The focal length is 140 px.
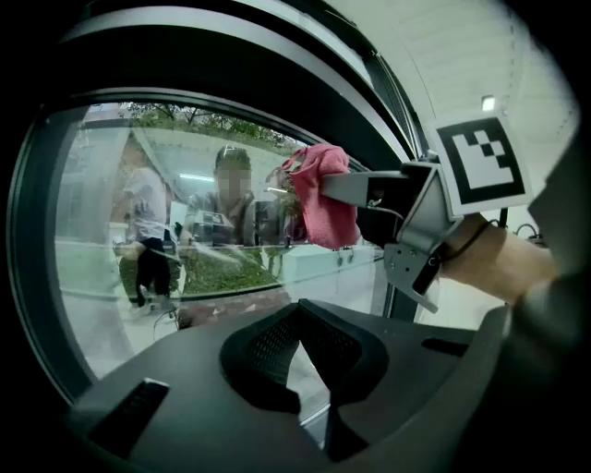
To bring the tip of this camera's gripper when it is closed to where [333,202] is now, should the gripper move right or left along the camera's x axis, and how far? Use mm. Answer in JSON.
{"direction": "right", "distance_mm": 38}

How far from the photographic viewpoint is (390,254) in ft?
0.355

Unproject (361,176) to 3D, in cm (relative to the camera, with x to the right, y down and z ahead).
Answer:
(5.7, -5.0, 11.3)

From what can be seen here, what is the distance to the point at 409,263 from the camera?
0.094m

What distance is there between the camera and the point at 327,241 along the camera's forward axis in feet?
0.593

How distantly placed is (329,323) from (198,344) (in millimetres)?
67

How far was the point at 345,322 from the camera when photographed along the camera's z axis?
0.216 ft

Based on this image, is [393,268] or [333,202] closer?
[393,268]

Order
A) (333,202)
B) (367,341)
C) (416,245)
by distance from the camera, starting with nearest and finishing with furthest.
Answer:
1. (367,341)
2. (416,245)
3. (333,202)

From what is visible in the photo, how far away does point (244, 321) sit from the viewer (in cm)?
6.9

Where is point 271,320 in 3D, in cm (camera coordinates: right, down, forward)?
(-1.5, 5.2, 7.4)

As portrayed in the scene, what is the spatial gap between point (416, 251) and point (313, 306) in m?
0.088

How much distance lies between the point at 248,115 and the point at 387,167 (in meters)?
0.307

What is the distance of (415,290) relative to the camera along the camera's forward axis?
91mm

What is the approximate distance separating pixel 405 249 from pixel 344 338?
83 millimetres

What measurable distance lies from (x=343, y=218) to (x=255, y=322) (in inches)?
5.86

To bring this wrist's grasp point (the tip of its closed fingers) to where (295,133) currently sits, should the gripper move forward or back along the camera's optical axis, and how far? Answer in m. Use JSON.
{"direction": "forward", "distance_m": 0.085}

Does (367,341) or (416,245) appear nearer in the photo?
(367,341)

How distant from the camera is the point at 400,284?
101 mm

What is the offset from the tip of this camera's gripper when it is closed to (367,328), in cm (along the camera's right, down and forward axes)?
(2.8, -0.5, -5.2)

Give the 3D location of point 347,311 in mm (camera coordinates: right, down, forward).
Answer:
(32, 50, 78)

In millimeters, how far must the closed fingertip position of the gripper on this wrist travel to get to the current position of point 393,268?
80

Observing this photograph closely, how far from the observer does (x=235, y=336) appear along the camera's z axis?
0.180ft

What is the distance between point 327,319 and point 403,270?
0.258ft

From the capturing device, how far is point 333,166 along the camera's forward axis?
14.9 cm

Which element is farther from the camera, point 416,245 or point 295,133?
point 295,133

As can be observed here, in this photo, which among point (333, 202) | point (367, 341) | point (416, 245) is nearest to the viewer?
point (367, 341)
